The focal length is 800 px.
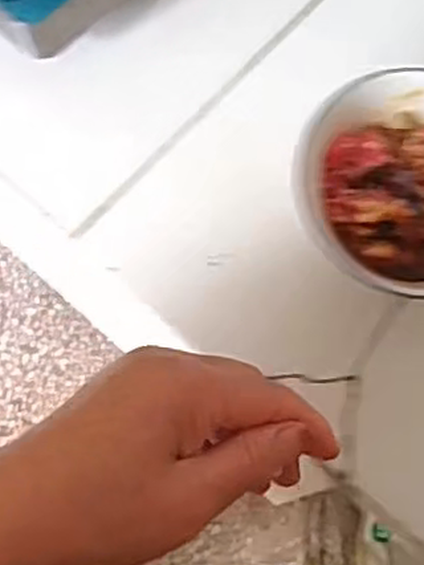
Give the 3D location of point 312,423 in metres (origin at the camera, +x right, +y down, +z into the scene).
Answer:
(0.040, 0.056, 0.325)

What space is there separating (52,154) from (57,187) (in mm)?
23

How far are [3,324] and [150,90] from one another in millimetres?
987

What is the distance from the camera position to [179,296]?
0.46 metres

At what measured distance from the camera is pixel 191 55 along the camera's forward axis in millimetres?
487

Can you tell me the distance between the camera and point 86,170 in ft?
1.56

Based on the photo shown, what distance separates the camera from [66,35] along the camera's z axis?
1.506ft

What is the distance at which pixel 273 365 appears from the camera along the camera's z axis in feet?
1.44

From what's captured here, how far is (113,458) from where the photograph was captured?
280mm

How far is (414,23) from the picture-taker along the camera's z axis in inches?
20.04

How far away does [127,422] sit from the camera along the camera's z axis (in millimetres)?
286

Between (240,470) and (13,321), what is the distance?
115.6 cm

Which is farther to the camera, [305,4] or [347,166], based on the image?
[305,4]

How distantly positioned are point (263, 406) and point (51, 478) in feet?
0.27

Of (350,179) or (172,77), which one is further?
(172,77)

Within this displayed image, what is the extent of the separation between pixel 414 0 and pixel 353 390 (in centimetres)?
26.5

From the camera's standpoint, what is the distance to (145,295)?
461 mm

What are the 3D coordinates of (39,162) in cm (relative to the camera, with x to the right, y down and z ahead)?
(-10.1, -7.1, 47.9)

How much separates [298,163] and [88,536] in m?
0.20

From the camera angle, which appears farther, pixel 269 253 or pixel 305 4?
pixel 305 4

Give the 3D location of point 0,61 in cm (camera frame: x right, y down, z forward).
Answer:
(-12.8, -13.5, 49.1)
